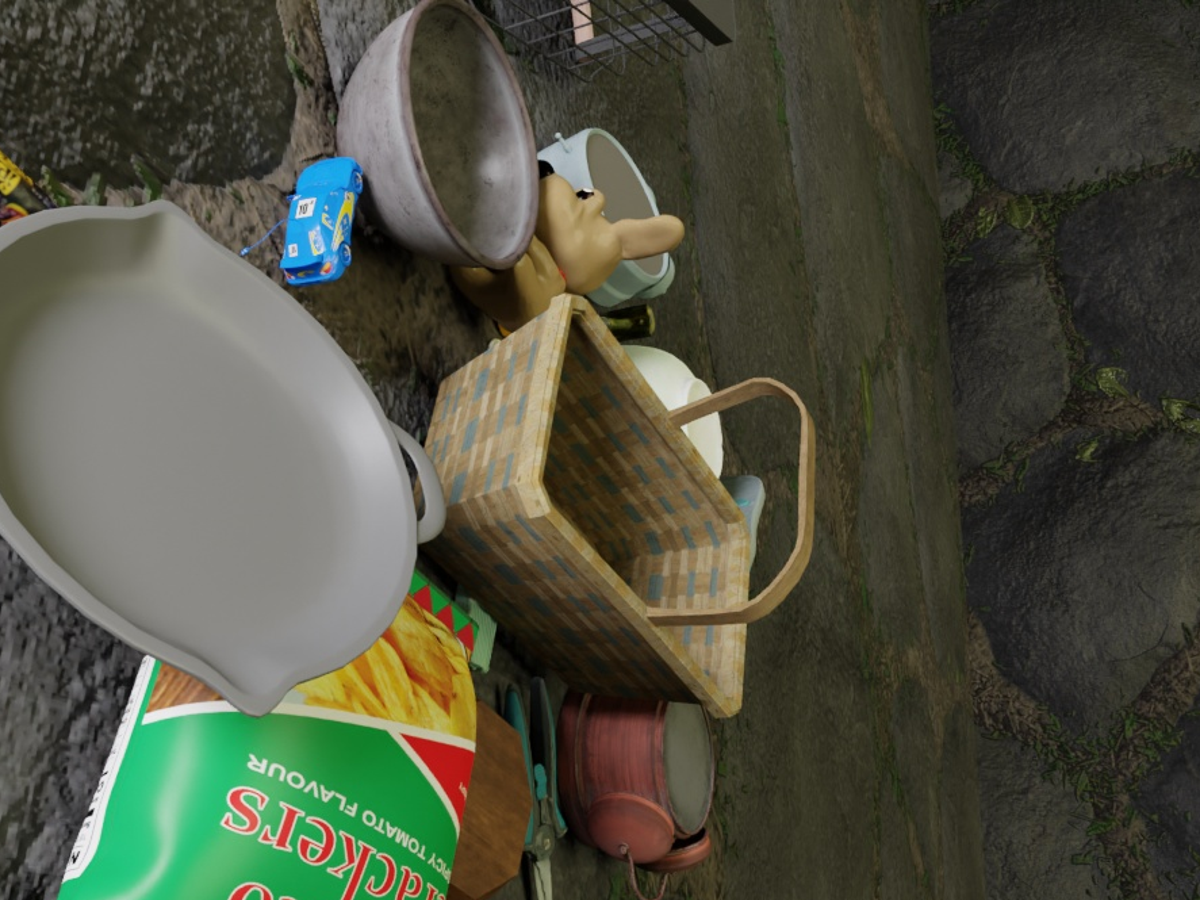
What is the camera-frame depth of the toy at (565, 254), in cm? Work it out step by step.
Edge pixels: (485, 316), (676, 217)
Physical size across the view ≈ 13.3 cm
Size in pixels = √((676 − 485)² + (316 − 217)²) = 215 px
Focal length ≈ 1240 px
Distance = focal length × physical size ÷ size in pixels = 1240 × 13.3 ÷ 215 = 76.7 cm
